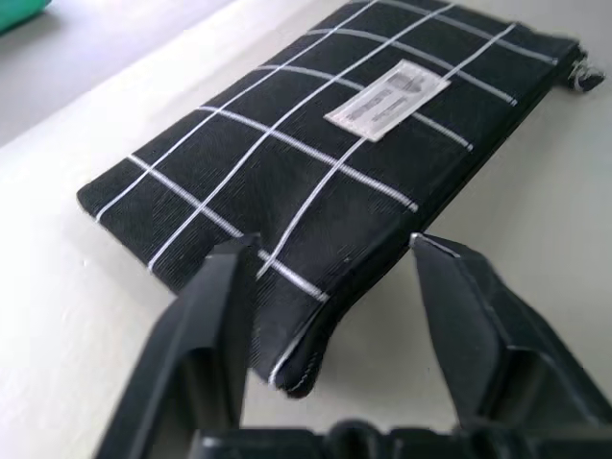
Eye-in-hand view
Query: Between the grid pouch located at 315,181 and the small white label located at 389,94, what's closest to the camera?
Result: The grid pouch.
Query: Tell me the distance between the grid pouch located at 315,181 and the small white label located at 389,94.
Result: 6.3 cm.
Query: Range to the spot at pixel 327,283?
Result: 12.0 cm.
